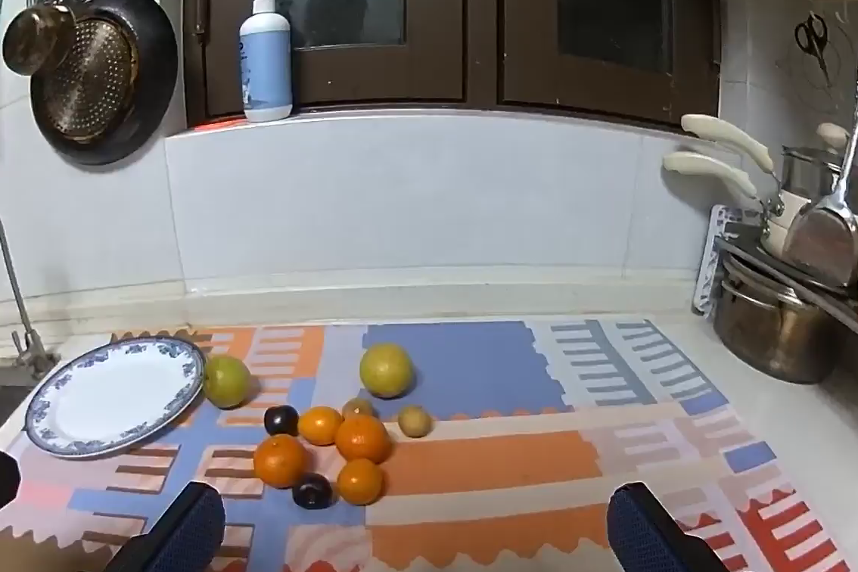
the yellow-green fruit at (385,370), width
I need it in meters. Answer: Approximately 0.05 m.
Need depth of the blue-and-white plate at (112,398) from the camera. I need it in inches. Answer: Somewhere near 16 in.
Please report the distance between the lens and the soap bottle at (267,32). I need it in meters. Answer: That's 0.42 m.
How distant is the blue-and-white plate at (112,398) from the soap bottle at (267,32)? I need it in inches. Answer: Just about 17 in.
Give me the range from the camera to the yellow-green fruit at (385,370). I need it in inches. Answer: It's about 16 in away.
